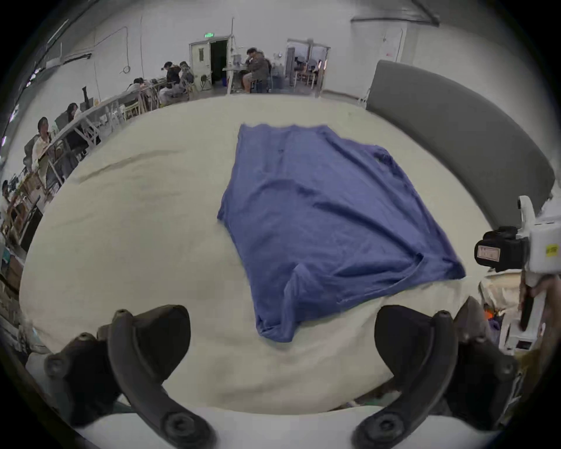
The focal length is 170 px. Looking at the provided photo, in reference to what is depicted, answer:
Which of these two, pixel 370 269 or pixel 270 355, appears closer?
pixel 270 355

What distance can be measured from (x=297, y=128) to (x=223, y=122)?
10.93 inches

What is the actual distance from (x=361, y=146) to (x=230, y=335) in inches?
21.63

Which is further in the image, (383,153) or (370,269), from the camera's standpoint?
(383,153)

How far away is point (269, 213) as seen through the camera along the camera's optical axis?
0.248 m

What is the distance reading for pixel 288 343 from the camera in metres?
0.157

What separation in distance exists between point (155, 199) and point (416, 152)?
3.376 feet

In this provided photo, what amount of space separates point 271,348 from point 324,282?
0.330ft

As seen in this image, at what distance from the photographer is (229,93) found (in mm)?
3069

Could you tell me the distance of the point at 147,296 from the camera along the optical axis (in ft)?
0.520

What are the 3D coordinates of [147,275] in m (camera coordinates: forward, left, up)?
(0.175, 0.184, -0.069)

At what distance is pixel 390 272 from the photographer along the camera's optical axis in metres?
0.214

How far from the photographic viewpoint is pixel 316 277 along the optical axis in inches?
7.55

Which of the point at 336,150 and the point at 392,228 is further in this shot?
the point at 336,150

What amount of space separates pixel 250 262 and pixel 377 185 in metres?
0.319

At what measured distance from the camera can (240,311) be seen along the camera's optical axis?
0.171 metres

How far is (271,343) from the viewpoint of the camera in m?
0.155

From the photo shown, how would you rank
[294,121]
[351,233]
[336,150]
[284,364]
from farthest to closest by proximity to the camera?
[294,121], [336,150], [351,233], [284,364]

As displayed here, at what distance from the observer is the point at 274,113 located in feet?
2.005

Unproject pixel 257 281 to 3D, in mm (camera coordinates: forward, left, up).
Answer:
(187, 27, -66)

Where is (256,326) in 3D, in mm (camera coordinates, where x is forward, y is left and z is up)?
(160, 26, -111)

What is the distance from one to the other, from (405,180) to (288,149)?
1.040ft

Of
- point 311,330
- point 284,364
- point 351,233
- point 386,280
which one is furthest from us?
point 351,233
